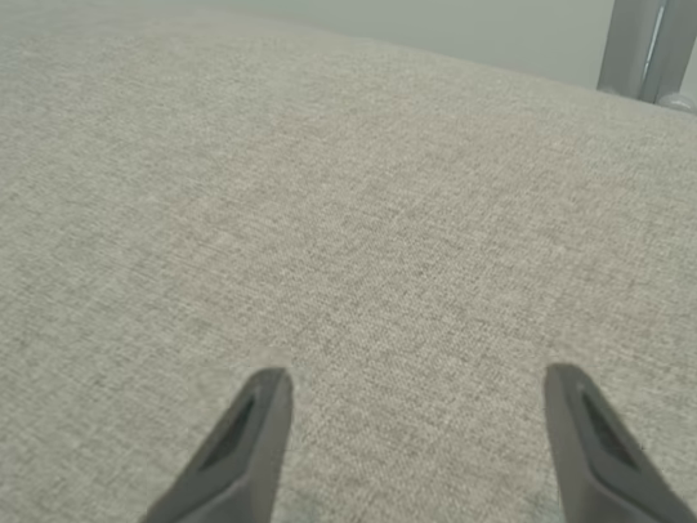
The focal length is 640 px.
pixel (479, 343) depth value (inches): 6.1
depth excess of pixel (166, 169) over pixel (299, 307) (inches): 2.3
pixel (110, 228) distance from viewpoint (inches): 8.0
farther target (pixel (393, 378), pixel (92, 152)): pixel (92, 152)
